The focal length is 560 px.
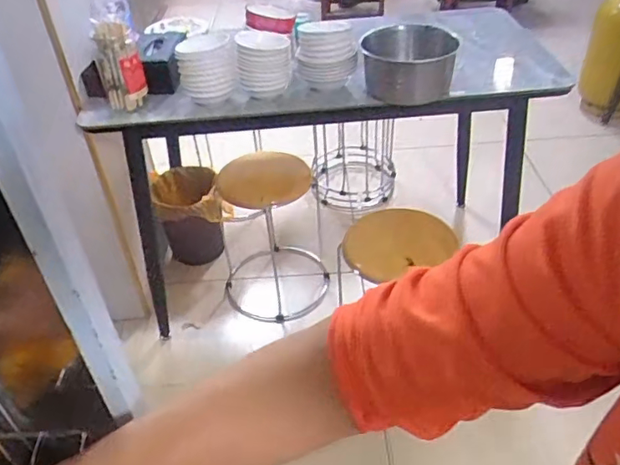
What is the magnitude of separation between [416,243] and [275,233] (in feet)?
2.898

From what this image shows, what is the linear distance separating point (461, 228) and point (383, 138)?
543 mm

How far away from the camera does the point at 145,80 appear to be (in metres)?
1.357

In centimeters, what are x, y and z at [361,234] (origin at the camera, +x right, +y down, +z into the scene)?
(13.0, 0.5, 140.8)

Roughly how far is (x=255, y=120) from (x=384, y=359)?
3.746 ft

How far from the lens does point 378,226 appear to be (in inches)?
56.13

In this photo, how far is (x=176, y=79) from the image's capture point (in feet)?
4.385

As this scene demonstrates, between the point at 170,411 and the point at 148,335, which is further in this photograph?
the point at 148,335

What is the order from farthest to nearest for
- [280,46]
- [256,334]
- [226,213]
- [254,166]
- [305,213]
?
[305,213]
[226,213]
[256,334]
[254,166]
[280,46]

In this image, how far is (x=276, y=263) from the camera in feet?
6.658

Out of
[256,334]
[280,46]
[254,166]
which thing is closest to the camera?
[280,46]

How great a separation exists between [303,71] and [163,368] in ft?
3.346

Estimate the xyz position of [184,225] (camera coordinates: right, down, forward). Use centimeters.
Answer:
(-43.5, -2.5, 192.8)

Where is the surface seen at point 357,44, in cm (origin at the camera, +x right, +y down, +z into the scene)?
(10.9, -43.5, 129.1)

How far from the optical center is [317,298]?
1.938 meters

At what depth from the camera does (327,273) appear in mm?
2019

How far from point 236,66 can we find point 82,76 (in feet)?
1.362

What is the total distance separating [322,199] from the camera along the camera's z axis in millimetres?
2275

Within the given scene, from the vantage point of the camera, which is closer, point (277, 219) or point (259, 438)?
point (259, 438)

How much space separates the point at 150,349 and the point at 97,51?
3.079 feet

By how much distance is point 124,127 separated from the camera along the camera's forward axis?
4.413ft

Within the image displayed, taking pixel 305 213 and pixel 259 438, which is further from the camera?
pixel 305 213

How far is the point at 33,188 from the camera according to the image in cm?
25.9
